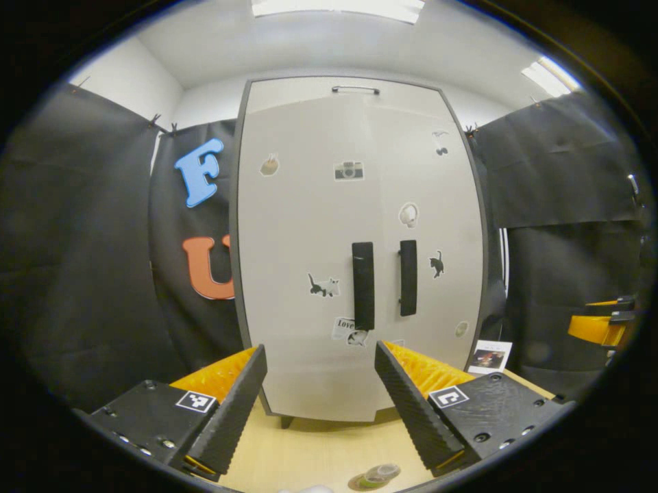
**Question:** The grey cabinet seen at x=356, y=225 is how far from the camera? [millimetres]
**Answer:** 324 mm.

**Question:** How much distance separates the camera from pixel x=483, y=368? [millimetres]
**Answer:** 449 mm.

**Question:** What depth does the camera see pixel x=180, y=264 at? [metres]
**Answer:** 0.857 m.

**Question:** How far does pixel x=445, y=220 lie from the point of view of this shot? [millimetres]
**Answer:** 340 mm.

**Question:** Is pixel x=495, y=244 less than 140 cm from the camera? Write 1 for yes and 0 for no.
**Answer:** 1

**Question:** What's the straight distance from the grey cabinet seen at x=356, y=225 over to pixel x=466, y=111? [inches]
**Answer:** 52.4 in.

